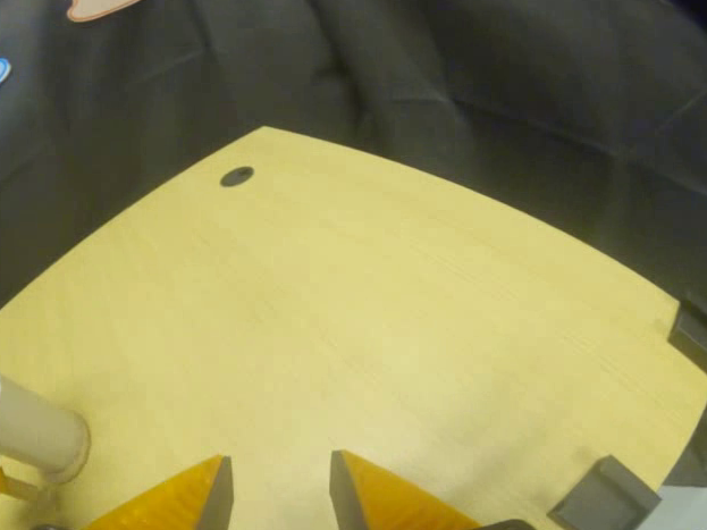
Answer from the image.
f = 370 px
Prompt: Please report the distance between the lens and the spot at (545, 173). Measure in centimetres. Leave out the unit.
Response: 53.9

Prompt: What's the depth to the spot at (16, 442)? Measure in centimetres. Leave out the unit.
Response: 16.0

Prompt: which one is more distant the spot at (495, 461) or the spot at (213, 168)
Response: spot at (213, 168)

